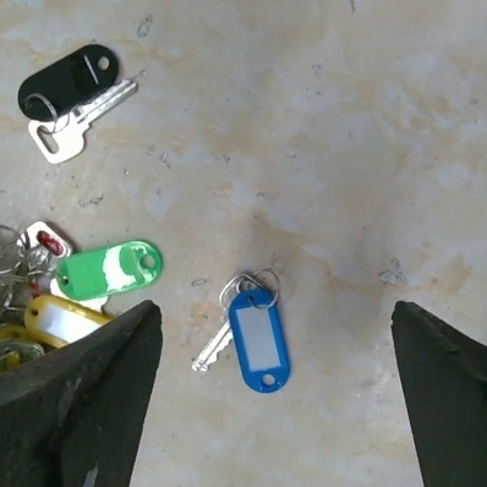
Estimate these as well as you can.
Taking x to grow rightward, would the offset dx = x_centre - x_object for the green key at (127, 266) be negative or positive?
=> Positive.
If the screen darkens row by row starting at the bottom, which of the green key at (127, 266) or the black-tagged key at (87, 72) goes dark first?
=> The green key.
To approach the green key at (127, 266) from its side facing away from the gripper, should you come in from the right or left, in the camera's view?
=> Left.
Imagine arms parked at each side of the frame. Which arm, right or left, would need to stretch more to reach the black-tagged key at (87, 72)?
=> Right.
